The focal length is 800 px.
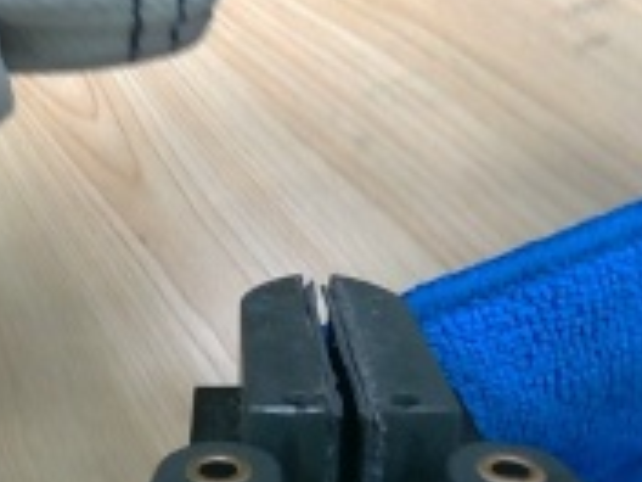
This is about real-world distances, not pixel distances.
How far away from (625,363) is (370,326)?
6.5cm

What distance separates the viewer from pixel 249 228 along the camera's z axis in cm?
24.4

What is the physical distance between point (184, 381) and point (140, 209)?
70 mm

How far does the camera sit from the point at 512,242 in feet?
0.779

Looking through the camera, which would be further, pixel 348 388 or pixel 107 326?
pixel 107 326

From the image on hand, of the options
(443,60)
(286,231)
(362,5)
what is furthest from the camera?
(362,5)

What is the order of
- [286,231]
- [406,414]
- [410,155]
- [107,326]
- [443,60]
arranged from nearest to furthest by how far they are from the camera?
[406,414], [107,326], [286,231], [410,155], [443,60]

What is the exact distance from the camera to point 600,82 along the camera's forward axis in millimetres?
290

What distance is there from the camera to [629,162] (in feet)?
0.853

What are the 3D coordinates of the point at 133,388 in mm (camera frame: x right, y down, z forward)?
(-50, 39, 203)

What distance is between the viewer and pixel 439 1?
33.0 cm

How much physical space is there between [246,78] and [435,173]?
0.085 m

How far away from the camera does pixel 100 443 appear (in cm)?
19.2

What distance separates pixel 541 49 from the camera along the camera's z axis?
0.305m

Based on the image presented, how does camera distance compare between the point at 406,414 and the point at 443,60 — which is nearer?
the point at 406,414

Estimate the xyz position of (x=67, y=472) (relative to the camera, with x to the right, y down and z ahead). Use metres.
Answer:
(-0.062, 0.057, 0.187)

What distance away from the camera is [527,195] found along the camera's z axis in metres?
0.251

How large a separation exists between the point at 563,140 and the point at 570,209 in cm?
3.2

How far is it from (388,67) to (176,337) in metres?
0.139

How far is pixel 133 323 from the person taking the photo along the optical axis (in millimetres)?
219

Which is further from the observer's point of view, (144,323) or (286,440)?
(144,323)

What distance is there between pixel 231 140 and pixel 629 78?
14.0 cm

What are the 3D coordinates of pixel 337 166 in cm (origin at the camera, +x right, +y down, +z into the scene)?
(0.5, -2.4, 26.2)
